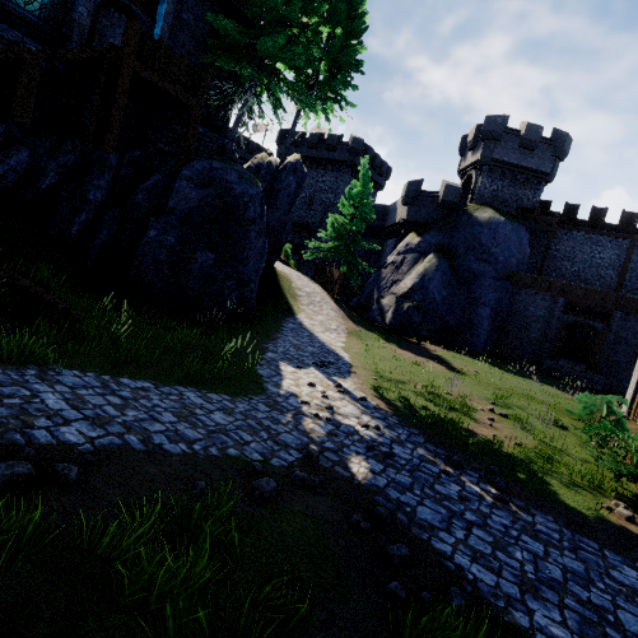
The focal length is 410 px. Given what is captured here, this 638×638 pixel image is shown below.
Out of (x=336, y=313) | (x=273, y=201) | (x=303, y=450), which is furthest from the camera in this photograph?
(x=336, y=313)

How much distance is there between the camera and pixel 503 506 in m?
7.81

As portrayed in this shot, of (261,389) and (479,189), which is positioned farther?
(479,189)

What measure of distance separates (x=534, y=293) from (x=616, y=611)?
2411cm

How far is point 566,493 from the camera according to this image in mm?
9103

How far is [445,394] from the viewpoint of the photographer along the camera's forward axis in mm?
14800

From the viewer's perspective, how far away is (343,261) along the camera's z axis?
1262 inches

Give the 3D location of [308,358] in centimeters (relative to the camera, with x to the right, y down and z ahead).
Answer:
(-38, 136, 1477)

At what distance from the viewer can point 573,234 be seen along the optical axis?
31.6 meters

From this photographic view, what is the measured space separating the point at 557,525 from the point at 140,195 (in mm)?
15615

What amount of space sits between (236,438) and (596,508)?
24.8ft

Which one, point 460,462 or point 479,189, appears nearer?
point 460,462

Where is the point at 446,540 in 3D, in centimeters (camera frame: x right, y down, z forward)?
(188, 325, 631)

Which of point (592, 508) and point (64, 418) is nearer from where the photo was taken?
point (64, 418)

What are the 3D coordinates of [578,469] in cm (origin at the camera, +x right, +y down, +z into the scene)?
(666, 381, 1079)

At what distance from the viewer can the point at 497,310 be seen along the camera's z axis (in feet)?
89.6

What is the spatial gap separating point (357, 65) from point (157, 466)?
2252 cm

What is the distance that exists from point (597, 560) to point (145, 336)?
10.7m

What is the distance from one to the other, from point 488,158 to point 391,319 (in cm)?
1502

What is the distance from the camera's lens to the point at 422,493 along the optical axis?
7.48 meters

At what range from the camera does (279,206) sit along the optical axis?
71.9 feet

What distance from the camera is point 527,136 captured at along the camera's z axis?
29.8 metres

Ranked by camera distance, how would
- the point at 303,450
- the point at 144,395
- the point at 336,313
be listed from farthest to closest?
the point at 336,313 > the point at 303,450 > the point at 144,395
